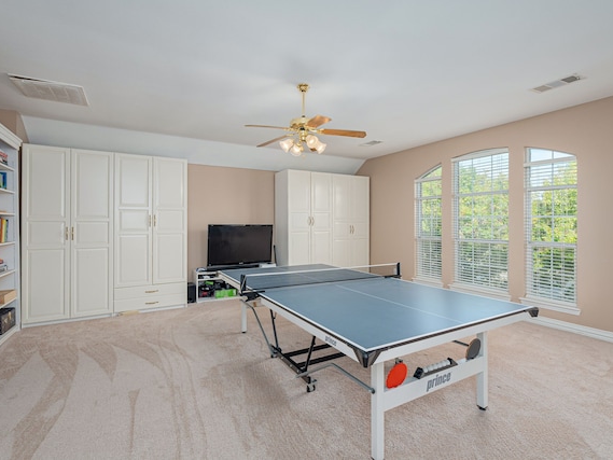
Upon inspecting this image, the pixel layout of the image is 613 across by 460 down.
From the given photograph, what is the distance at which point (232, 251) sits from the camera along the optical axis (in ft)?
18.4

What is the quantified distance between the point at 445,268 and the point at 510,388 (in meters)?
2.99

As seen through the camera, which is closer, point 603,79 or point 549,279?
point 603,79

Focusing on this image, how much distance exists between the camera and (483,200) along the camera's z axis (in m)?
4.97

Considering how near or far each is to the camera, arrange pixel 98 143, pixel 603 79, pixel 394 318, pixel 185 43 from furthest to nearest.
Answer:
pixel 98 143 → pixel 603 79 → pixel 185 43 → pixel 394 318

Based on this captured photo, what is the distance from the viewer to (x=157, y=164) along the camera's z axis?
4889 millimetres

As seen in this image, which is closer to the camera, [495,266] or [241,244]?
[495,266]

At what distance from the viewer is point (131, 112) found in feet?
12.9

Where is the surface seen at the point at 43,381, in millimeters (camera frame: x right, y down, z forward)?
(-2169, 1252, 2666)

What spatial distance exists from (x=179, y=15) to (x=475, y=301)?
9.26ft

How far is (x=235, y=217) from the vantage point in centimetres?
606

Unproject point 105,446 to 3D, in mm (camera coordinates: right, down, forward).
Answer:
(-1177, 1264, 1895)

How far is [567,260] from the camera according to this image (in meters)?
4.10

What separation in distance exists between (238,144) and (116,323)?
10.6 ft

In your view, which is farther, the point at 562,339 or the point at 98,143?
the point at 98,143

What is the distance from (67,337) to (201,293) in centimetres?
199

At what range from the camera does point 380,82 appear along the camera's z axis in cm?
316

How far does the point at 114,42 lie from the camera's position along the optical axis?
7.98 feet

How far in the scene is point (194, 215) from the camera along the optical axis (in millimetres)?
5689

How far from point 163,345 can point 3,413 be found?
1.38 m

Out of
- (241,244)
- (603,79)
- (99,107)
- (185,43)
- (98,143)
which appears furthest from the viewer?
(241,244)

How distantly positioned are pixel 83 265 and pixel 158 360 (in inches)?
87.1

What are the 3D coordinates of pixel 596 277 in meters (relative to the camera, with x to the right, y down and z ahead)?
(3.27, 0.54, 3.79)
